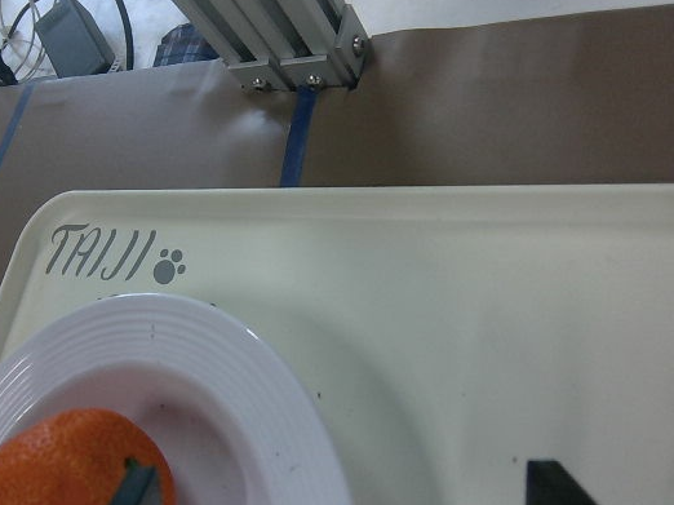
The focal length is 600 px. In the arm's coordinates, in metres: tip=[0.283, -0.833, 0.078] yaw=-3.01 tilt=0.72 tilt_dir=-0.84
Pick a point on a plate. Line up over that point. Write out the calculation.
Plate: pixel (266, 389)
Going straight down, the gripper lands at: (411, 499)
Error right in the image ≈ -0.043 m
Error up in the image ≈ 0.039 m
Image right, in the arm's axes = (cos(yaw), sin(yaw)) = (cos(-3.01), sin(-3.01)) = (-0.991, -0.131)
Image up, in the arm's axes = (-sin(yaw), cos(yaw)) = (0.131, -0.991)
Move = error right × image right + error up × image up = -0.043 × (-0.991, -0.131) + 0.039 × (0.131, -0.991) = (0.048, -0.033) m
New position = tip + move = (0.283, -0.833) + (0.048, -0.033) = (0.331, -0.866) m
Distance to move = √(0.048² + (-0.033)²) = 0.058 m
Lined up already (within 0.02 m)? 0.058 ≥ 0.02, so no
